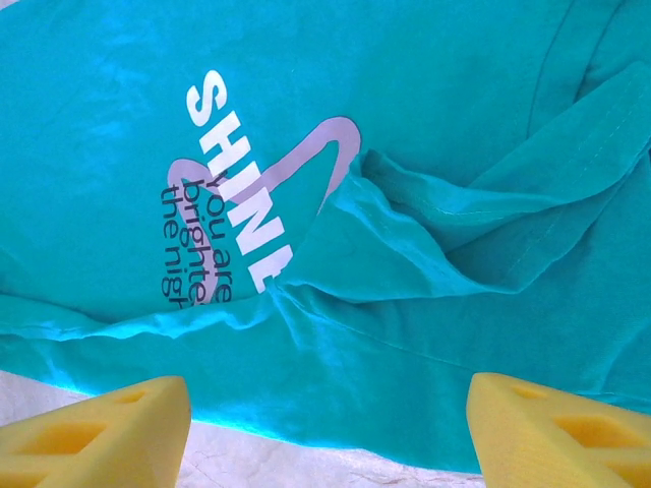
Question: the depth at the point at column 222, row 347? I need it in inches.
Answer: 9.4

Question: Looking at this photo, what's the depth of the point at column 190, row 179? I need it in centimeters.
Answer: 25.3

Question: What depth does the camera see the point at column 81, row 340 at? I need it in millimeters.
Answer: 302

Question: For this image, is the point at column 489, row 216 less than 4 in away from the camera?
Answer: no

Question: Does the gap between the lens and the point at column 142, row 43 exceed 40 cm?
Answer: no

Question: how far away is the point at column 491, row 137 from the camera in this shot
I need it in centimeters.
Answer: 16.8

